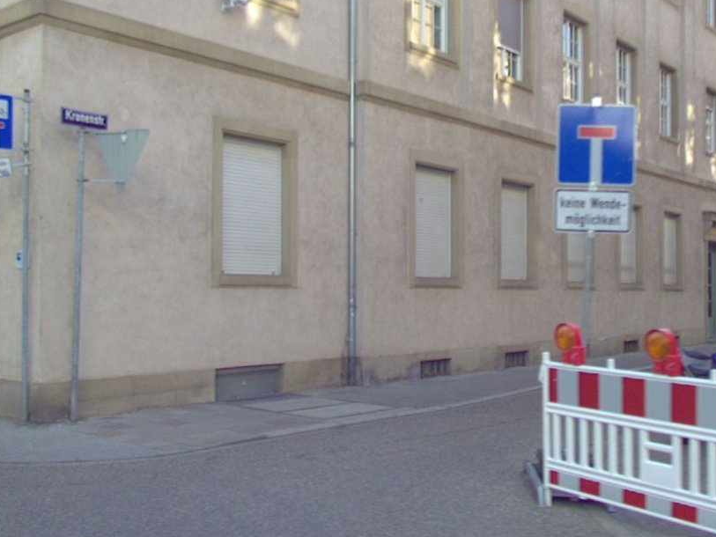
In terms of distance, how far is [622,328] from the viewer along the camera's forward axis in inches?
875

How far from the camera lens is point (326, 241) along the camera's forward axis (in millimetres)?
14366

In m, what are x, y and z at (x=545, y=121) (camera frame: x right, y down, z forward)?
(4.21, -3.16, 19.34)

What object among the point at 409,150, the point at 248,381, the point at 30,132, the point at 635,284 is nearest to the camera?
the point at 30,132

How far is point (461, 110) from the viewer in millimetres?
16963

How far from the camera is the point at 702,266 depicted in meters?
26.6

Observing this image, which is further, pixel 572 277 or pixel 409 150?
pixel 572 277

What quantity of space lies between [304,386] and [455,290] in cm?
408

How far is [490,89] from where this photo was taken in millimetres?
17649

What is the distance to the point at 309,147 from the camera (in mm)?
14111

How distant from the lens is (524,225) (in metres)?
18.9

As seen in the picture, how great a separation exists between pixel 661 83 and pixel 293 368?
17.0 m

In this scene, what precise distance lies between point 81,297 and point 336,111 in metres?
5.54

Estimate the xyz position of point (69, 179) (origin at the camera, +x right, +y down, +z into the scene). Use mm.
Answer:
(-3515, -1068, 10970)

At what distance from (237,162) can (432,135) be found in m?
4.47

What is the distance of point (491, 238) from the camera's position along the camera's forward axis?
17620mm

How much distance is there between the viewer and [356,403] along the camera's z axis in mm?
13051

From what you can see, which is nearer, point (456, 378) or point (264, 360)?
point (264, 360)

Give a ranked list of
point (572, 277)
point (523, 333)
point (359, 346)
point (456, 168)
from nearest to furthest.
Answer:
1. point (359, 346)
2. point (456, 168)
3. point (523, 333)
4. point (572, 277)

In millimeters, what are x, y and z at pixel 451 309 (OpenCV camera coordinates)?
(1801, 754, 16528)

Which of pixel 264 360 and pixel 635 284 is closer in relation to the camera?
pixel 264 360

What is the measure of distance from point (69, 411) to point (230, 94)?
4902 millimetres

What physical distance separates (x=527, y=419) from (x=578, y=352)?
975 centimetres
